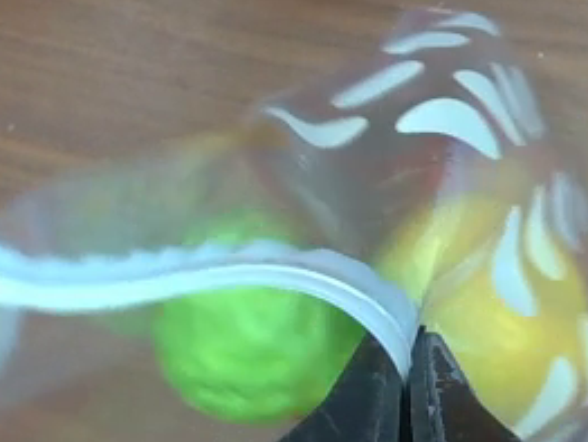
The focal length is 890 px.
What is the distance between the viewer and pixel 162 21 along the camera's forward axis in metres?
0.46

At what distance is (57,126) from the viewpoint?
0.47 meters

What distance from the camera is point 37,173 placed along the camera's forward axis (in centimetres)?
47.1

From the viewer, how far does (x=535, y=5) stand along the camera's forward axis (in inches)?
15.84

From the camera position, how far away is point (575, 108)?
39.5 cm

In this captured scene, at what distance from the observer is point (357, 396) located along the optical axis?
11.0 cm

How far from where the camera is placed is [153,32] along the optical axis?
0.46 m

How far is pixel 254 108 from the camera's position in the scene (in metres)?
0.44

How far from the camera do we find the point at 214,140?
444 millimetres
